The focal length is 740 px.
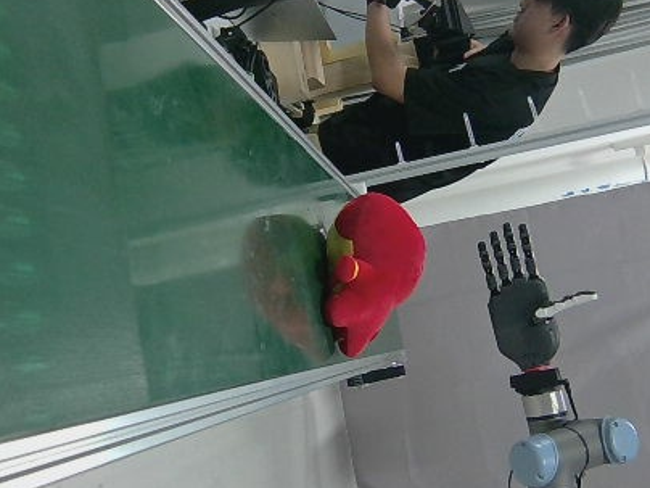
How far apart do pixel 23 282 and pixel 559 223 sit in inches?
60.60

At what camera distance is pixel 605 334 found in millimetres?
1627

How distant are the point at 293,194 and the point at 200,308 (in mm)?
338

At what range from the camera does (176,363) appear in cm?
39.2

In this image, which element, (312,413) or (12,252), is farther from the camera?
(312,413)

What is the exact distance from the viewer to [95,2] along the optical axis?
386 millimetres

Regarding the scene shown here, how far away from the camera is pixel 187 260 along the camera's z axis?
1.439ft

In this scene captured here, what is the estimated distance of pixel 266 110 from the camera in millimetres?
719

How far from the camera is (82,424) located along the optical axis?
11.46 inches

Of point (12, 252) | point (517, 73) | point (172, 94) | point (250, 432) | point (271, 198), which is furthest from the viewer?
point (517, 73)

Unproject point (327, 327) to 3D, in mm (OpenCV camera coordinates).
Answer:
(3, 91, 807)

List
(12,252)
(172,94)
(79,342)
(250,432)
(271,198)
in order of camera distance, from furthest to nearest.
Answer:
(250,432) → (271,198) → (172,94) → (79,342) → (12,252)

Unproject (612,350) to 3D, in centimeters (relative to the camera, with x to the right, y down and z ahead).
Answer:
(62.3, 23.1, 162.0)

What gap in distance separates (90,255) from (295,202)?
452 mm

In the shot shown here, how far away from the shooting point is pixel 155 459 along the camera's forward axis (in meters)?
0.780

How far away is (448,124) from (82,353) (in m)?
1.668

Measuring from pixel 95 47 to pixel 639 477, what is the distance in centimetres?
155.7

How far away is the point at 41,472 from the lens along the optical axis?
26.1 cm

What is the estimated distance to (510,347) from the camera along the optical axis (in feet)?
4.405

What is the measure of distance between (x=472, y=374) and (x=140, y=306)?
4.636 ft

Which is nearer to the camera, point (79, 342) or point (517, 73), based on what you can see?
point (79, 342)

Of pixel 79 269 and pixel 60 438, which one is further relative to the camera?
pixel 79 269

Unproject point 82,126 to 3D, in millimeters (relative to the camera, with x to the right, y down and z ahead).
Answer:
(-112, -54, 342)
